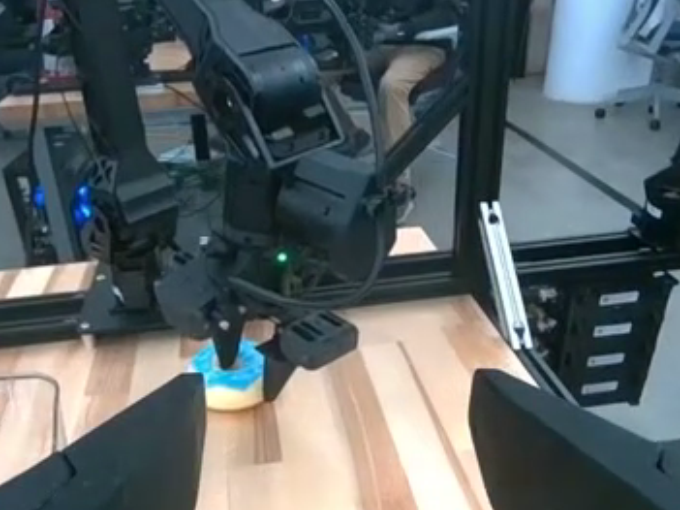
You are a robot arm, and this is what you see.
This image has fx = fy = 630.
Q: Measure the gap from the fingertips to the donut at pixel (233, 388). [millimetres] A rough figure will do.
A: Approximately 447 millimetres.
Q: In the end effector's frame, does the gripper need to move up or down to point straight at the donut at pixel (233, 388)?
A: Down.
